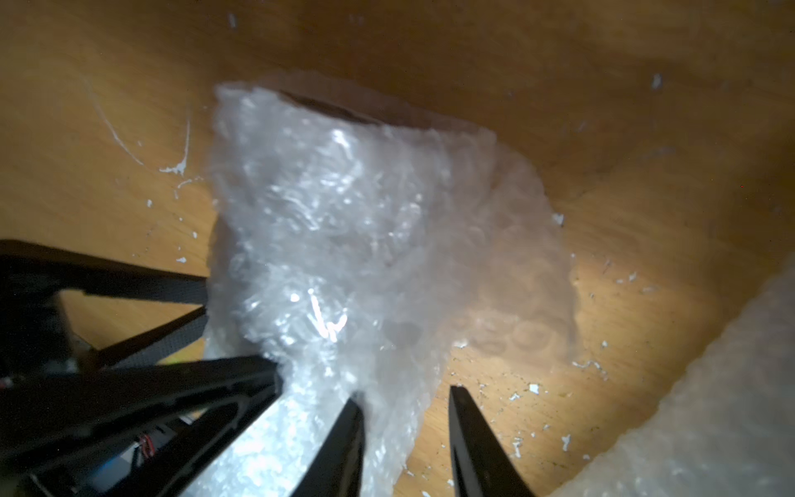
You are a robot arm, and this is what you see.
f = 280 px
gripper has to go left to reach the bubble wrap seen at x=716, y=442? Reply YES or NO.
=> NO
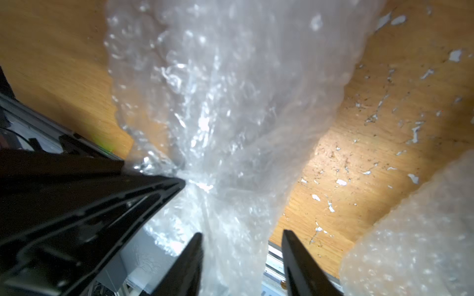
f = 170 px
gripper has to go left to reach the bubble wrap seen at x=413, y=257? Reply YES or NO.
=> NO
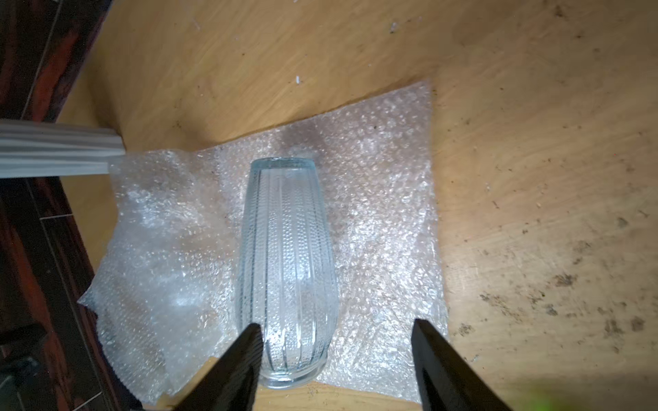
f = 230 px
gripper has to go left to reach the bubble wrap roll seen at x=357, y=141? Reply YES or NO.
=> NO
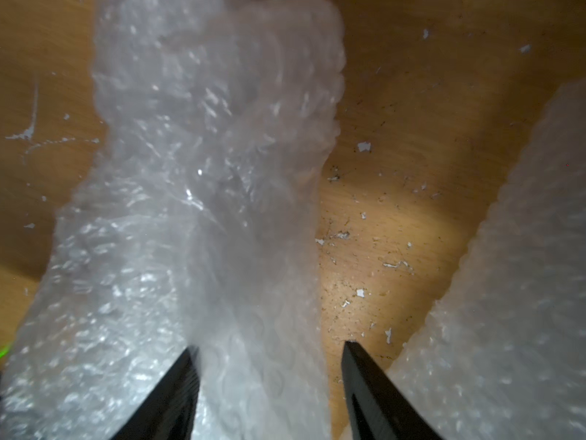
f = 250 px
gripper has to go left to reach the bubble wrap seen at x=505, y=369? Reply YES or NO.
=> NO
